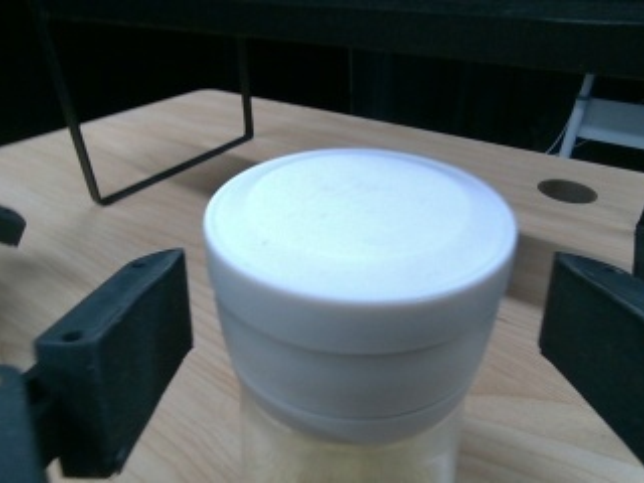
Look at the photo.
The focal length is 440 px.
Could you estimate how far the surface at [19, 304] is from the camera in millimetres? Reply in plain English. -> About 176 millimeters.
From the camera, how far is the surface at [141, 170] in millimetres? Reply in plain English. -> Approximately 288 millimeters.
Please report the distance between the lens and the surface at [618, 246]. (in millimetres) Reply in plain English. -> The depth is 210 millimeters.
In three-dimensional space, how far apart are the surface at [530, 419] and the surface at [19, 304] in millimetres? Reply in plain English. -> ~192 millimeters
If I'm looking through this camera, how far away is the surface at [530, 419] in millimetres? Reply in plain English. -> Around 130 millimeters.
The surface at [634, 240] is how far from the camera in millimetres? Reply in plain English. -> Somewhere near 215 millimeters.
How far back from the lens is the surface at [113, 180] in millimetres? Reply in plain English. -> 276 millimeters, roughly.
